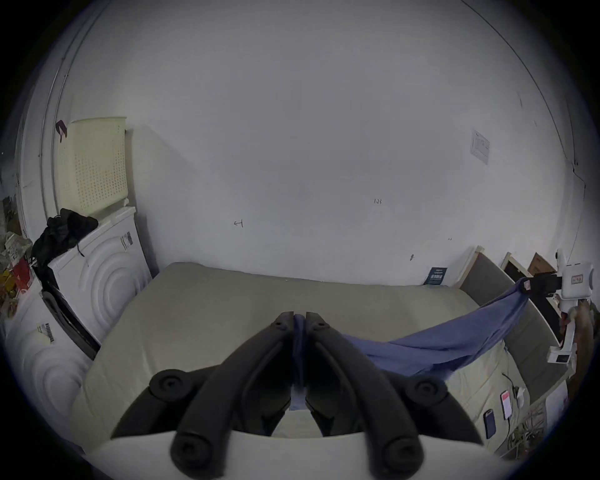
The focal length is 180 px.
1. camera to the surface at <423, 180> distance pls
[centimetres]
around 71.7 centimetres
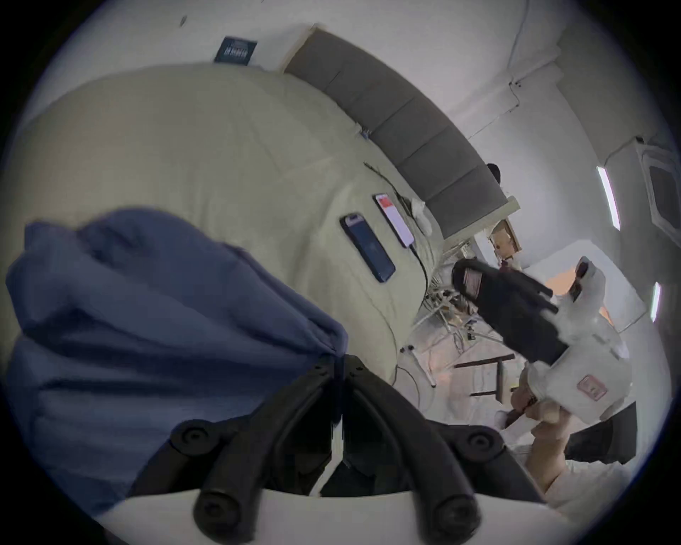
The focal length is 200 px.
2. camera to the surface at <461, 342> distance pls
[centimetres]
around 166.9 centimetres
